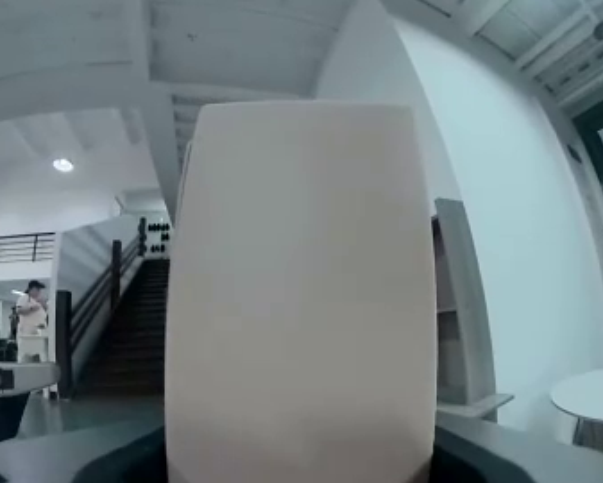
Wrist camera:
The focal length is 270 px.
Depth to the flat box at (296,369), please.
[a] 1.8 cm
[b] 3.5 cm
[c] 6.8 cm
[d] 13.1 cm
[c] 6.8 cm

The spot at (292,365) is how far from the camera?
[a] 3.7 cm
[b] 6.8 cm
[b] 6.8 cm

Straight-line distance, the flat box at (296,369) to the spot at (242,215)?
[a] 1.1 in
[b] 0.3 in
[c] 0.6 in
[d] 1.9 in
[d] 1.9 in

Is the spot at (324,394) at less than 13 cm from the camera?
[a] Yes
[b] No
[a] Yes

